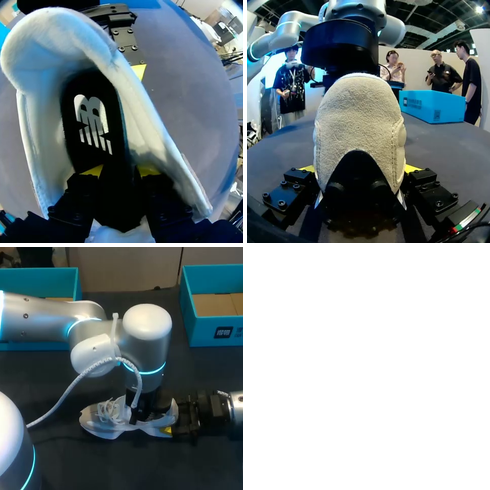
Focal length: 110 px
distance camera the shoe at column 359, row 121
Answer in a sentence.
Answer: That's 6.3 centimetres.
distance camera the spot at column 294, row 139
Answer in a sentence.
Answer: That's 24.9 centimetres.
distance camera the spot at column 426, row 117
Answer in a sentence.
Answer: That's 42.8 centimetres.
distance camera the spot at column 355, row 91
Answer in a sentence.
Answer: That's 6.4 centimetres.
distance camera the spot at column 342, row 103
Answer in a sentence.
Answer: That's 6.4 centimetres.
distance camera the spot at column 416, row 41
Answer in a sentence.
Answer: That's 336.8 centimetres.
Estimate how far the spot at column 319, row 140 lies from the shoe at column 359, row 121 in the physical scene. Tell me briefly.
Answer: Best guess: 3.0 centimetres.
